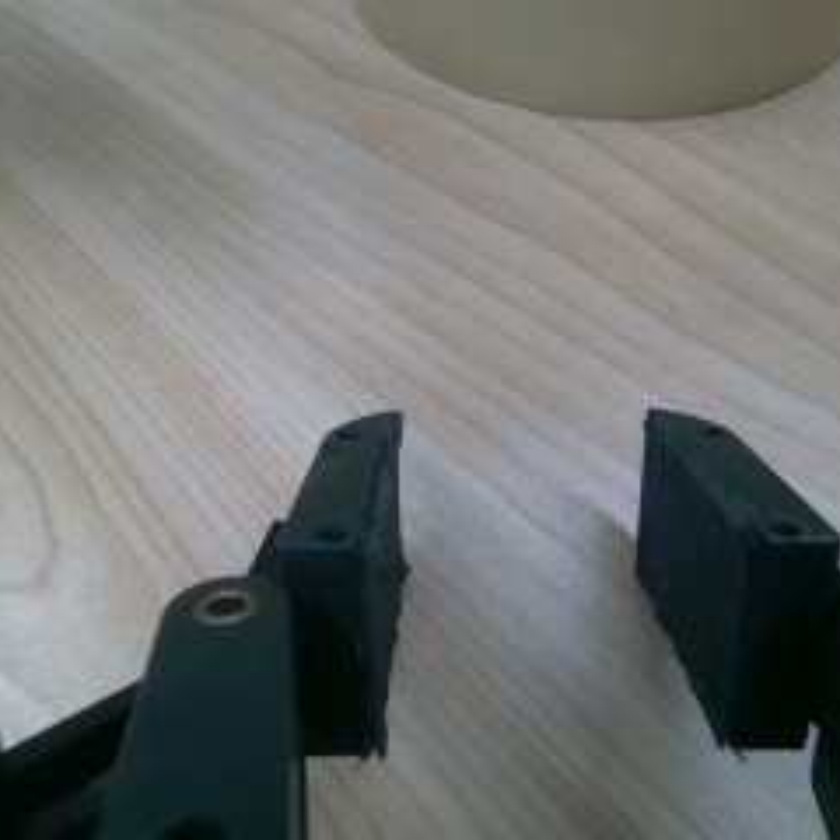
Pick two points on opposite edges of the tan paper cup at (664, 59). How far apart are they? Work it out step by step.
Physical span ≈ 9.6 cm
Edges: (400, 59), (834, 59)
Span in pixels = 834 − 400 = 434 px
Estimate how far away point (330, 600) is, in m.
0.07
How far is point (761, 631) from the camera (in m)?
0.06
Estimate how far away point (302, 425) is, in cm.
12.2
